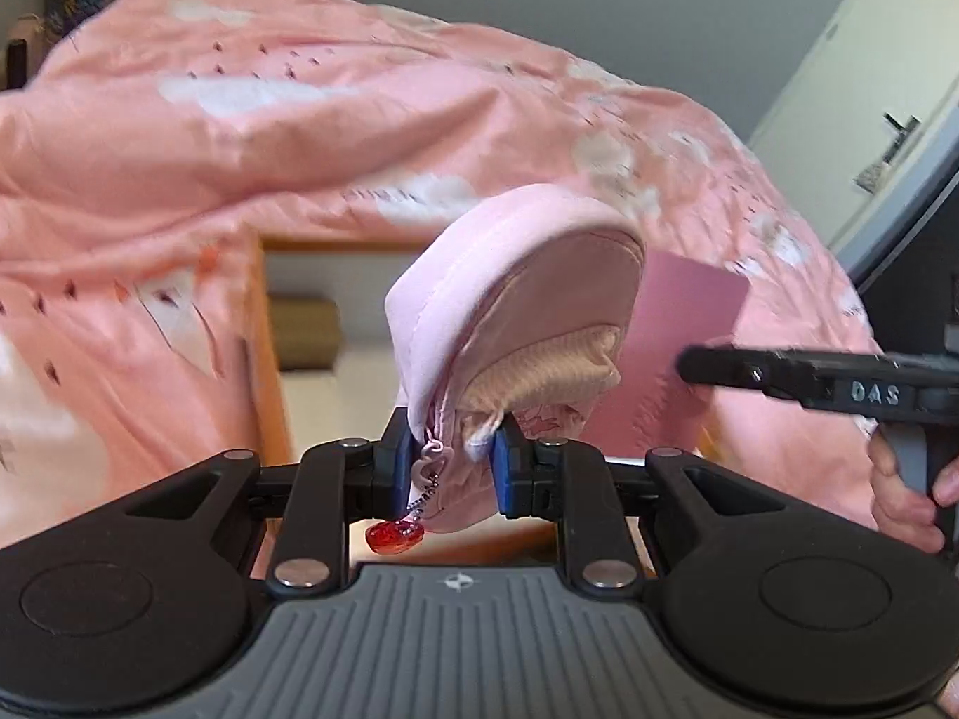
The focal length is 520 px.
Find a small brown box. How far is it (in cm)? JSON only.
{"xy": [305, 332], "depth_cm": 35.6}
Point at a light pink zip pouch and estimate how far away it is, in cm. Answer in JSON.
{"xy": [519, 311], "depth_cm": 11.2}
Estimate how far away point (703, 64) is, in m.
2.071
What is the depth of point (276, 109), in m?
0.464
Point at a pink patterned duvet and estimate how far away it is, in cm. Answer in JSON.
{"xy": [210, 142], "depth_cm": 42.0}
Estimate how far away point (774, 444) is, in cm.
41.2
